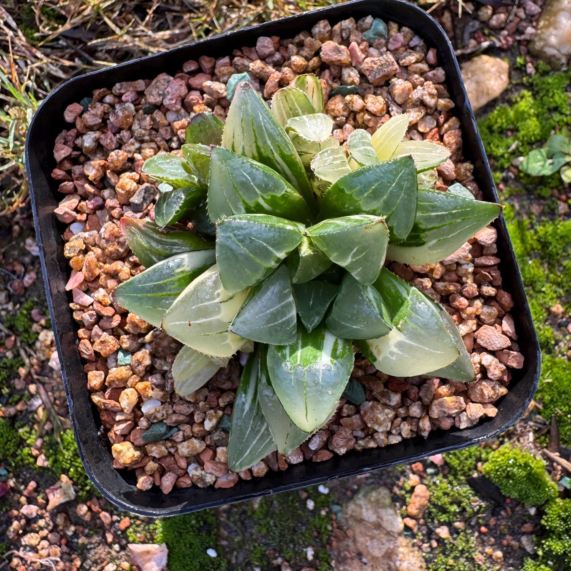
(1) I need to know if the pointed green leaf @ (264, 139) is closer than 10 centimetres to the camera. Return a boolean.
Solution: false
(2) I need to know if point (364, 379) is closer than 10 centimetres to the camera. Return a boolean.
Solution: false
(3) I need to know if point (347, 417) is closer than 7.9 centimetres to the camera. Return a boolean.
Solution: false
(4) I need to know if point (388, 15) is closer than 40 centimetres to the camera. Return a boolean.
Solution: true
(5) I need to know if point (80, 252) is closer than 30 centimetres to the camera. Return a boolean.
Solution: true
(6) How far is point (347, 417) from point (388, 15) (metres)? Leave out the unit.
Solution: 0.094
